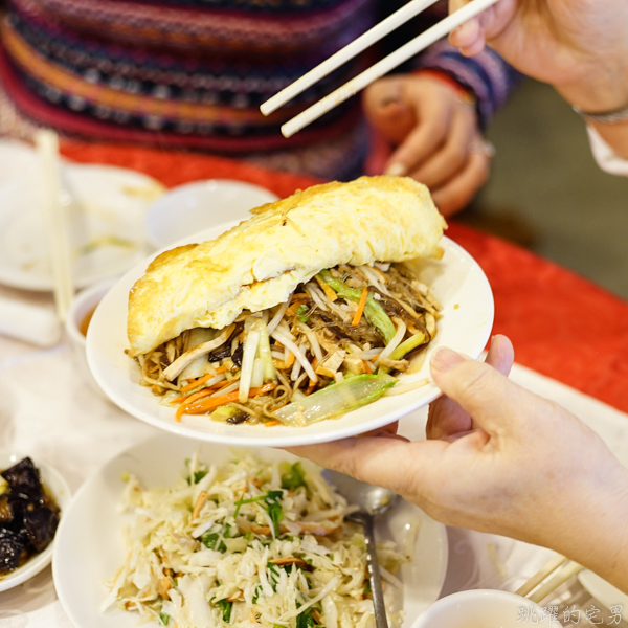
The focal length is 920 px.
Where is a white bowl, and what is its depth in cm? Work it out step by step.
Pixel: (201, 208)
Edges: (146, 225), (271, 192)
Size in the image = √((271 − 146)² + (225 − 192)²) = 129 px
Actual size ≈ 10.7 cm
Depth = focal length × actual size / size in the image = 920 × 10.7 / 129 = 76.3 cm
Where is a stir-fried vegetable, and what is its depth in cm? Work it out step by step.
Pixel: (246, 551)
Edges: (127, 542), (403, 561)
Size in the image = √((403 − 127)² + (561 − 542)²) = 277 px
Actual size ≈ 14.7 cm
Depth = focal length × actual size / size in the image = 920 × 14.7 / 277 = 48.8 cm
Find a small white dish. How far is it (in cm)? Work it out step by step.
Pixel: (451, 333)
Edges: (99, 383), (489, 330)
Size in the image = √((489 − 99)² + (383 − 330)²) = 394 px
Actual size ≈ 19.2 cm
Depth = focal length × actual size / size in the image = 920 × 19.2 / 394 = 44.8 cm
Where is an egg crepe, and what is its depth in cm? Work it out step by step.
Pixel: (282, 254)
Edges: (128, 317), (429, 198)
Size in the image = √((429 − 128)² + (317 − 198)²) = 324 px
Actual size ≈ 16.1 cm
Depth = focal length × actual size / size in the image = 920 × 16.1 / 324 = 45.7 cm
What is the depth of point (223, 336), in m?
0.464
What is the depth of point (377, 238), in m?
0.468
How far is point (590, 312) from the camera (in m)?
0.684
